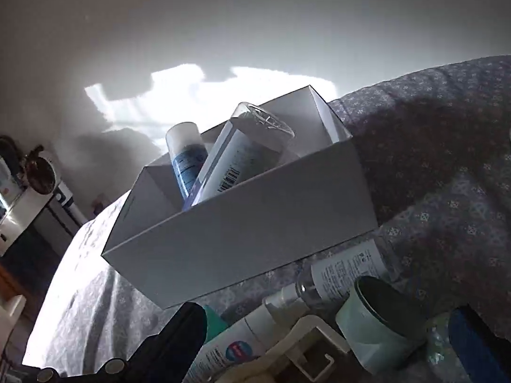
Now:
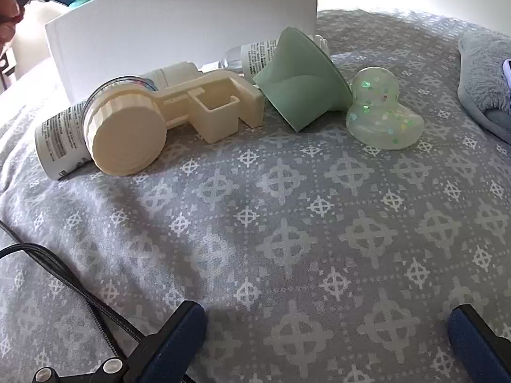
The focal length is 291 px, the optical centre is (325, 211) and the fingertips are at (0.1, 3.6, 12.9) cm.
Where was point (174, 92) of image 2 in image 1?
[276, 358]
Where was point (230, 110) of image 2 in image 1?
[329, 371]
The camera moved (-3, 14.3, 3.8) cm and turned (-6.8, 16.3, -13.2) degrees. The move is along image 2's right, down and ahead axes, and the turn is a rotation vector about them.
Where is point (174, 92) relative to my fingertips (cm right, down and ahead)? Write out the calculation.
Match in image 1: (276, 358)
Lens distortion: too large to triangulate
Depth by eye ≈ 14.6 cm
Right of the camera ≈ -9.1 cm
Down from the camera ≈ -7.1 cm
Offset = (right, down, depth) − fingertips = (-9.1, -7.1, 14.6) − (0.1, 3.6, 12.9) = (-9.2, -10.7, 1.7) cm
Is that point where the fingertips would close? no
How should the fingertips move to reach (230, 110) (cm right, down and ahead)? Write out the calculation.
Match in image 1: (329, 371)
Lens distortion: too large to triangulate
Depth by eye ≈ 15.4 cm
Right of the camera ≈ -5.5 cm
Down from the camera ≈ -5.9 cm
Offset = (right, down, depth) − fingertips = (-5.5, -5.9, 15.4) − (0.1, 3.6, 12.9) = (-5.6, -9.5, 2.5) cm
Is that point where the fingertips would close? no
